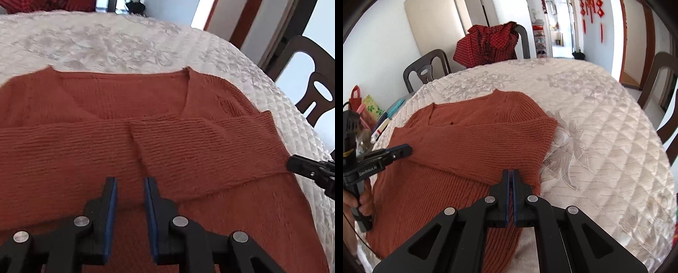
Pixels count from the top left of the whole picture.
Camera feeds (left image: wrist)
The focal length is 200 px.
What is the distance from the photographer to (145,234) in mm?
123

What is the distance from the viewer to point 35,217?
0.323 ft

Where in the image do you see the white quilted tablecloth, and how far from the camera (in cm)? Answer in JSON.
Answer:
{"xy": [67, 43], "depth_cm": 26.3}

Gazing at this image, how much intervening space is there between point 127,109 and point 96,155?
66mm

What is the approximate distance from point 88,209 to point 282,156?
0.240m

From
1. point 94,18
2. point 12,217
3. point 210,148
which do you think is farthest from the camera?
point 94,18

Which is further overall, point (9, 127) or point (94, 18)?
point (94, 18)

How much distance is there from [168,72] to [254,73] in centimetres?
27.9

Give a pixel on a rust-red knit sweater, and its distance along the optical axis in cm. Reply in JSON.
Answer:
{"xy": [100, 154], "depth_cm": 15.0}

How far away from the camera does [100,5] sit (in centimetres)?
61.2

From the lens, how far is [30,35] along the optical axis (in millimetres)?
252

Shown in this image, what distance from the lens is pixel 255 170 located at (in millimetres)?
203

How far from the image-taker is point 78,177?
0.131 metres

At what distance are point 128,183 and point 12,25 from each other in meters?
0.384

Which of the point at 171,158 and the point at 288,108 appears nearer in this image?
the point at 171,158

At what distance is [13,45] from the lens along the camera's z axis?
8.67 inches

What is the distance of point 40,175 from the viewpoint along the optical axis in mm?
118

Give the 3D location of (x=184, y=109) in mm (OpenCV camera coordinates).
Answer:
(20, -30, 229)

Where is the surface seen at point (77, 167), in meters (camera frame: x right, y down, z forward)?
(-0.065, 0.023, 0.135)
